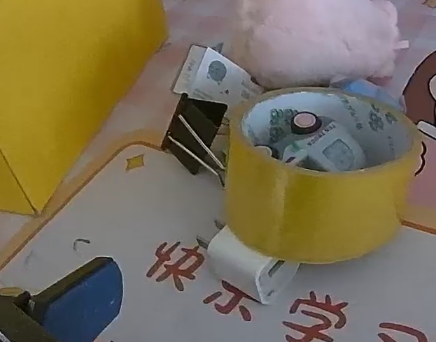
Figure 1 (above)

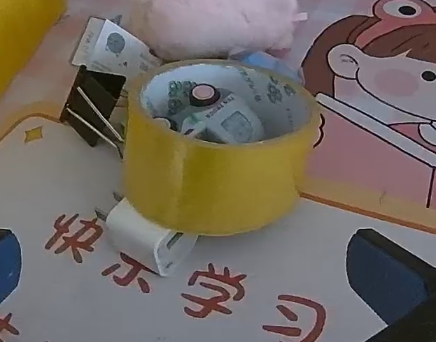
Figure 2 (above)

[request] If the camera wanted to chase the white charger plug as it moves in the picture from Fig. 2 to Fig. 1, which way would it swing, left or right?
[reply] Right
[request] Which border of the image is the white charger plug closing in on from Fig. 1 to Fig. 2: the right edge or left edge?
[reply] Left edge
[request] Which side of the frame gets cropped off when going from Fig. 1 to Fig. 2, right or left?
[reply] Left
